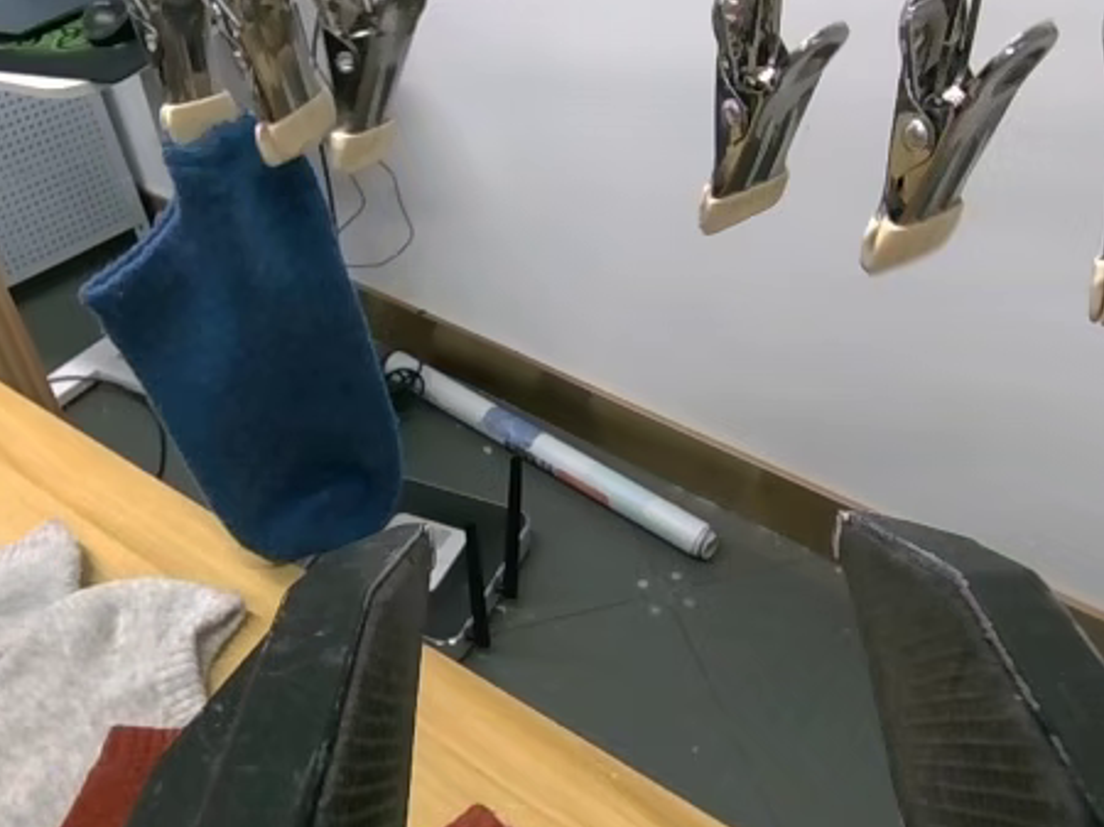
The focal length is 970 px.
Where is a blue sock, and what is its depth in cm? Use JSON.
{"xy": [236, 317], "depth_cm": 32.2}
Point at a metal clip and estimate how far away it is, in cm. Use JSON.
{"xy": [950, 109], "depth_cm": 19.7}
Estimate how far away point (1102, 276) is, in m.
0.23
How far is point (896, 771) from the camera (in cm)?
9.1
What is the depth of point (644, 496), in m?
1.18
